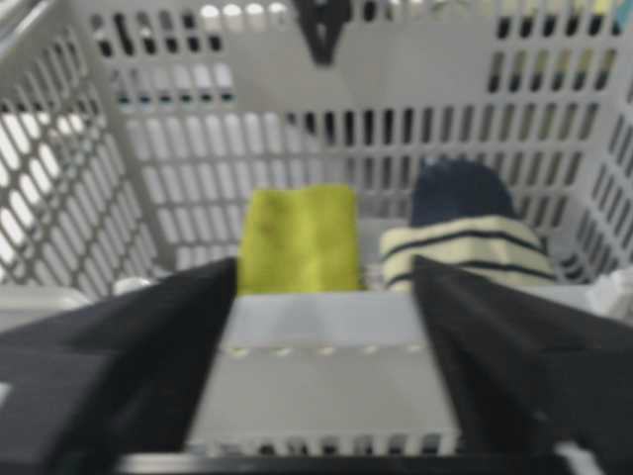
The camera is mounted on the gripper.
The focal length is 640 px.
1. Guess how far the surface at (538, 338) is from the lens. In millimeters, please. Reply in plain English.
About 90 millimeters from the camera.
2. I need to know which is nearer the camera, the surface at (583, 396) or the surface at (439, 334). Reply in plain English.
The surface at (583, 396) is nearer.
3. How far away from the viewer does the surface at (604, 421) sit? In millimeters, please. Reply in plain English.
Around 77 millimeters.
4. Depth to the surface at (71, 351), please. In millimeters, please. Reply in plain English.
The camera is 87 millimeters from the surface at (71, 351).
5. camera to the surface at (440, 320) distance pls
In millimeters, please. Reply in plain English.
Roughly 133 millimeters.
